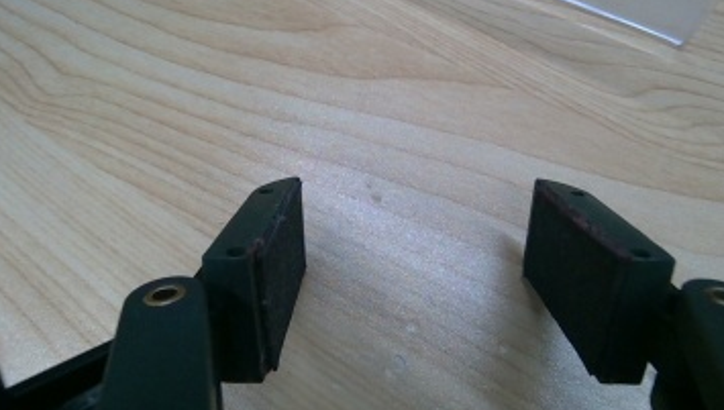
**Question:** What's the depth of the spot at (625, 139) in this frame? Reply in plain English.
**Answer:** Around 0.132 metres.

**Question:** What's the camera's distance to the spot at (474, 66)? Reply in plain English.
**Answer:** 0.147 metres or so.

**Question:** Can you tell how far the spot at (437, 37) is from the camera? Reply in plain English.
**Answer:** The camera is 0.153 metres from the spot at (437, 37).

**Question:** dist the spot at (474, 66) to the spot at (594, 384)? Reply in plain English.
**Answer:** Roughly 0.101 metres.

